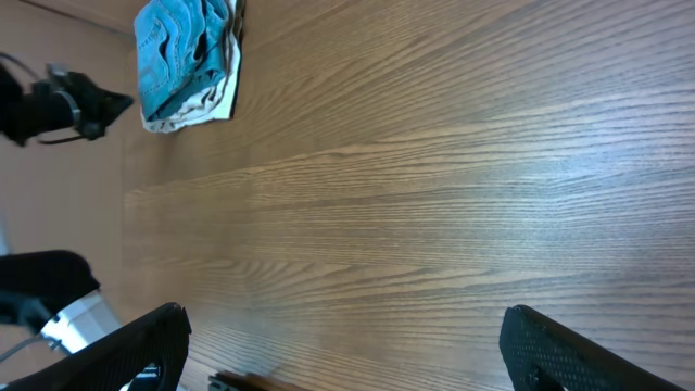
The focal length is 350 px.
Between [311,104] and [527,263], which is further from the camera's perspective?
[311,104]

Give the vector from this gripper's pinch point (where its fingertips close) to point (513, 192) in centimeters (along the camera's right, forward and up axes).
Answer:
(17.5, 26.9, 3.6)

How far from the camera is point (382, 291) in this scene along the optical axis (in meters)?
0.45

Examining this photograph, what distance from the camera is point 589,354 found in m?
0.06

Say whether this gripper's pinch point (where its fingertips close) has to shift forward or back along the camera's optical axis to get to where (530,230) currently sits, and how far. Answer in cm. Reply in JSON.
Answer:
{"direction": "forward", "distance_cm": 25.7}

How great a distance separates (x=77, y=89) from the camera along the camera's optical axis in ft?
1.84

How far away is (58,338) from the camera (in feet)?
1.35

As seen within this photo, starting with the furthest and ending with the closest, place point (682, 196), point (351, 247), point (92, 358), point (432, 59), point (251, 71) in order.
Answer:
point (251, 71) > point (351, 247) > point (432, 59) > point (682, 196) > point (92, 358)

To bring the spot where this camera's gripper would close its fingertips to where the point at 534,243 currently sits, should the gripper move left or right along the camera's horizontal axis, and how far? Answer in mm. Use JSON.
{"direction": "right", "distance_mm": 190}

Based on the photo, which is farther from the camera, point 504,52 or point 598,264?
point 504,52

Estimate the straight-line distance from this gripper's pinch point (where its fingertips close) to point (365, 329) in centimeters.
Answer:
39.4

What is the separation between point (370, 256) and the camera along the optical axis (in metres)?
0.46

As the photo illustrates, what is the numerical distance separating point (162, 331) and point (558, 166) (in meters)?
0.36

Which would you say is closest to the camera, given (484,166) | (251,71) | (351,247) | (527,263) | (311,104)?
(527,263)

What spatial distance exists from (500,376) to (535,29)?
0.36 metres

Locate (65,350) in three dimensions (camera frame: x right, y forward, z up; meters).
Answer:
(-0.335, 0.419, -0.188)

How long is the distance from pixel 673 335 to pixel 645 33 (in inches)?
10.15

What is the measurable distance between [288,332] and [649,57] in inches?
21.29

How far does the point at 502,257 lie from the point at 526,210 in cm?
5.5

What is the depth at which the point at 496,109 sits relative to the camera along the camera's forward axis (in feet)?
1.24

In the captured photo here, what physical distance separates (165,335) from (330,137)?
44.3 centimetres

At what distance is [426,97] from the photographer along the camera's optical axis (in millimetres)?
426

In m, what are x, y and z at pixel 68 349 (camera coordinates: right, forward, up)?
(-0.326, 0.413, -0.184)

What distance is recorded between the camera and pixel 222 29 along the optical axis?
0.60 metres

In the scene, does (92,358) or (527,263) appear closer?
(92,358)

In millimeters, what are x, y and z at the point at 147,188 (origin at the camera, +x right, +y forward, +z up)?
(-472, 839, 12)

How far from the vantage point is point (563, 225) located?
1.103 feet
